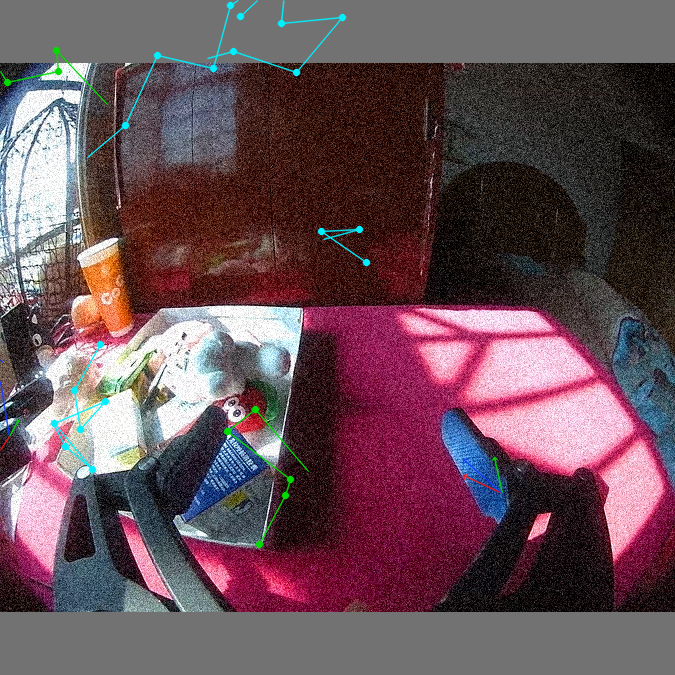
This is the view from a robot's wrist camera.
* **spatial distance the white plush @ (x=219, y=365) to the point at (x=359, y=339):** 215mm
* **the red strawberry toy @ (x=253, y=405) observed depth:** 225mm
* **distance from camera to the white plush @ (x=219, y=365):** 205mm
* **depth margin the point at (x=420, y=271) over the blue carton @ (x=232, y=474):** 263mm
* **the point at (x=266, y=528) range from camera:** 135mm
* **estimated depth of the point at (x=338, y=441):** 239mm
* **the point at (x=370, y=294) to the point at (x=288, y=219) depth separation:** 83mm
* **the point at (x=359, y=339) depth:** 372mm
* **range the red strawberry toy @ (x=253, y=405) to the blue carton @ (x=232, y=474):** 77mm
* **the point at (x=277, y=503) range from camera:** 173mm
